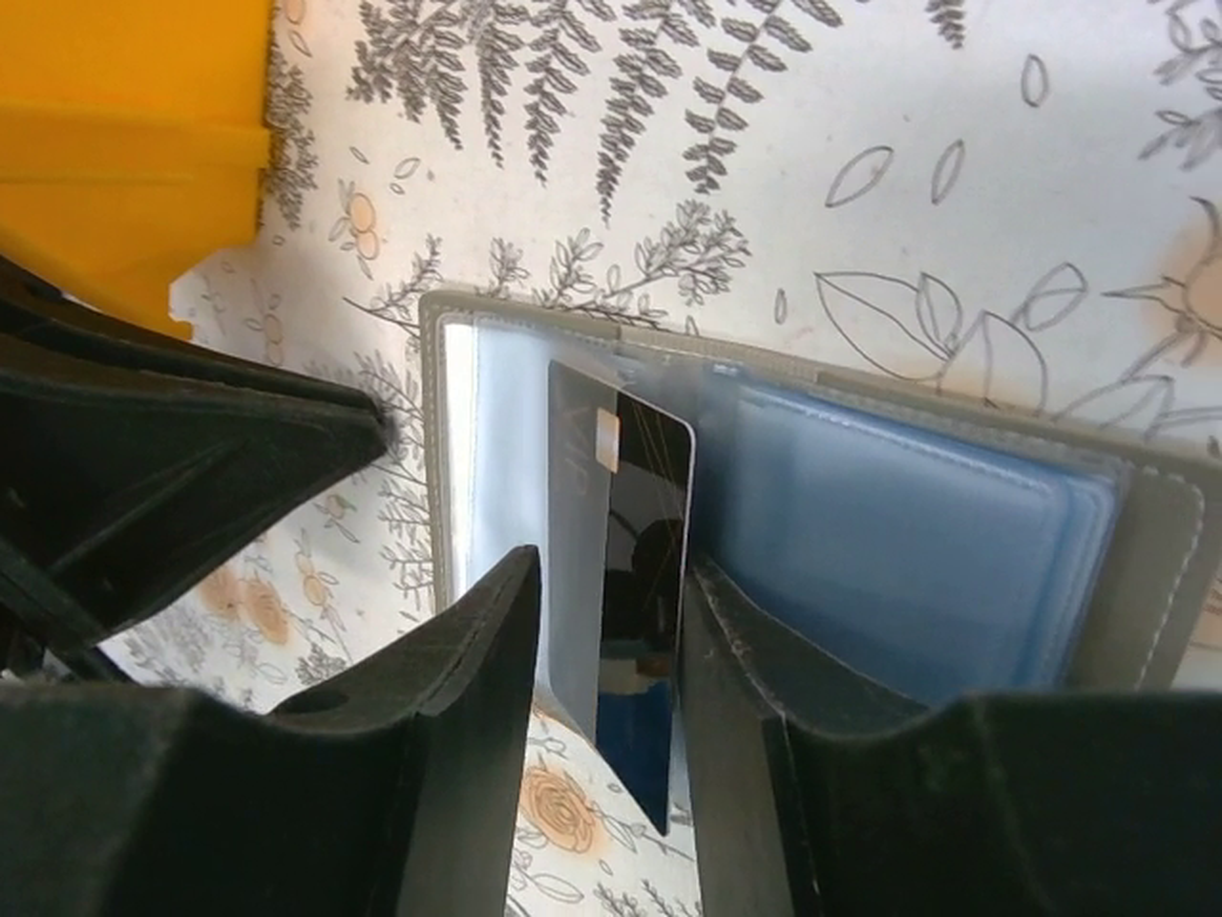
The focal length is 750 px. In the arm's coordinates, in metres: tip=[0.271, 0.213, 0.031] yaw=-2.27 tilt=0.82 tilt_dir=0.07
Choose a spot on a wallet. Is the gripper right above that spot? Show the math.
Wallet: at (957, 545)
Going straight down, the gripper lands at: (615, 559)
Offset right in the image ≈ 0.062 m
Offset up in the image ≈ 0.015 m
Image right, in the arm's axes = (cos(yaw), sin(yaw)) = (cos(-2.27), sin(-2.27)) = (-0.644, -0.765)
Image up, in the arm's axes = (-sin(yaw), cos(yaw)) = (0.765, -0.644)
Move = offset right · image right + offset up · image up = 0.062 · (-0.644, -0.765) + 0.015 · (0.765, -0.644) = (-0.028, -0.057) m
New position = tip + move = (0.271, 0.213) + (-0.028, -0.057) = (0.243, 0.156) m
Distance to move = √((-0.028)² + (-0.057)²) = 0.064 m
Lined up (within 0.02 m)? 0.064 ≥ 0.02, so no
